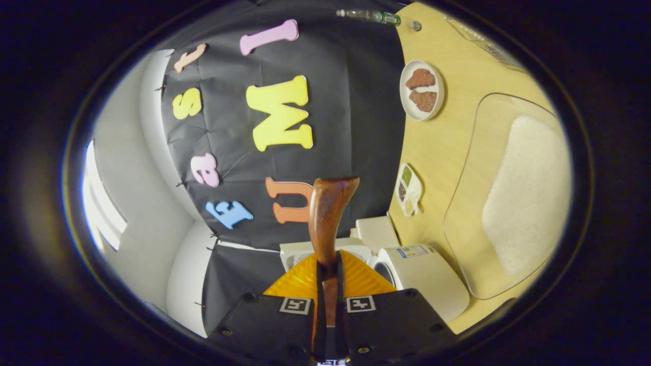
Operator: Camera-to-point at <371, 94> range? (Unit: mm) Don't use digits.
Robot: four hundred ninety-two millimetres
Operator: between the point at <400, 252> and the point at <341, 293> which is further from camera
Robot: the point at <400, 252>
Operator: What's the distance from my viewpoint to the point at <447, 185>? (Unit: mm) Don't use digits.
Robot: three hundred twenty-two millimetres
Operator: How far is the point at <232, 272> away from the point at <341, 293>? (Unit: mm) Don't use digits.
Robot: one thousand one hundred seventy-eight millimetres
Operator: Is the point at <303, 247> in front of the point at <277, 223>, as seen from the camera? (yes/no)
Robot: yes
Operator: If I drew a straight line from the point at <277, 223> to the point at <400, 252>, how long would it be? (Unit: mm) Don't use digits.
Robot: seven hundred fifty-three millimetres
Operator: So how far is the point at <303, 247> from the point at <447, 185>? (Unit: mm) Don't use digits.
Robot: three hundred seventy-four millimetres
